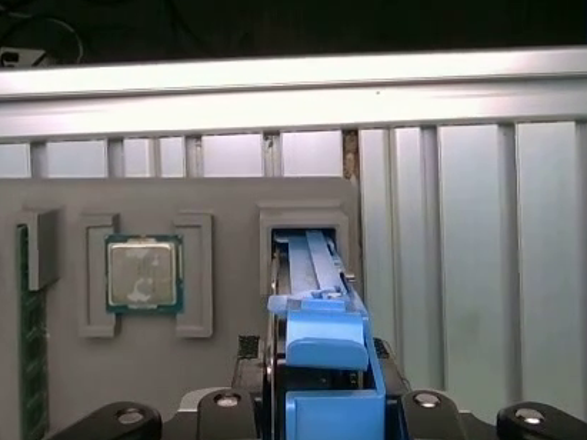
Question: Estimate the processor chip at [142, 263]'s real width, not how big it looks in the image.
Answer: Probably around 3.5 centimeters.

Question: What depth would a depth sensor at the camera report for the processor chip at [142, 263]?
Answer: 26.9 centimeters from the camera.

